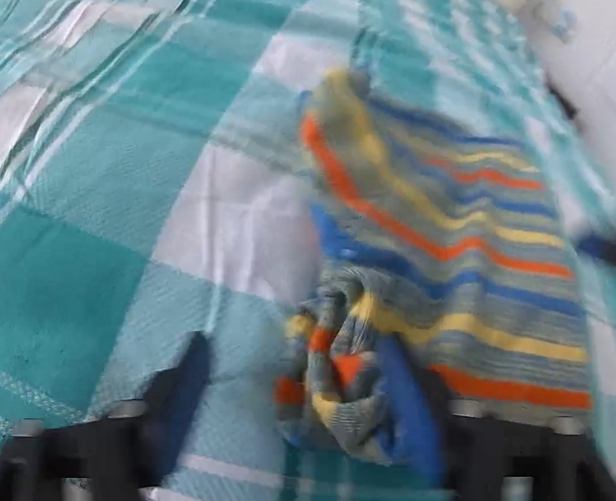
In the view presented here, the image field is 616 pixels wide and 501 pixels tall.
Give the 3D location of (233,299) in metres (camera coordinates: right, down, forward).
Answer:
(-0.033, 0.021, 0.153)

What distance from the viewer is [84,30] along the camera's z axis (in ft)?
0.653

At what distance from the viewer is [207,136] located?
19.4 centimetres

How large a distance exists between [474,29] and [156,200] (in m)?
1.127

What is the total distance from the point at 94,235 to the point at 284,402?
109 mm

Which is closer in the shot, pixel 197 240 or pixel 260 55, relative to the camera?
pixel 197 240

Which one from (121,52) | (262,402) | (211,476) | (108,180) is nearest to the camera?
(211,476)

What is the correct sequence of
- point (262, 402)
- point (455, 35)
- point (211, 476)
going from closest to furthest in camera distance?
point (211, 476) → point (262, 402) → point (455, 35)

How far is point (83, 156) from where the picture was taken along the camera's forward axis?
0.155 meters

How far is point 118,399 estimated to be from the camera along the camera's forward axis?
11.2 cm

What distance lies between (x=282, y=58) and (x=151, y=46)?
110 millimetres

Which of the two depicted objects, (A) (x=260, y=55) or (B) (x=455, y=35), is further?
(B) (x=455, y=35)

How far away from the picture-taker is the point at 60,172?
146 millimetres

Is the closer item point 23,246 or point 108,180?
point 23,246

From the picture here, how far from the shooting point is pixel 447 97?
357 millimetres

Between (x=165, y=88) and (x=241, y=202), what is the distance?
0.332ft

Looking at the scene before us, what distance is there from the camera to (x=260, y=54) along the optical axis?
26.5 centimetres

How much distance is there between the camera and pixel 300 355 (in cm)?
14.0

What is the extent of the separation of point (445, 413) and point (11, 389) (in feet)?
0.480

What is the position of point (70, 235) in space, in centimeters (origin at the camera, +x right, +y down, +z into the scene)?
(-10.6, -0.7, 13.4)

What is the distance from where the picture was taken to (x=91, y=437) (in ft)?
0.199

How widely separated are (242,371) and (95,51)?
239 millimetres

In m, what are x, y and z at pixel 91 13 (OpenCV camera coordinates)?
(-0.178, -0.197, 0.206)
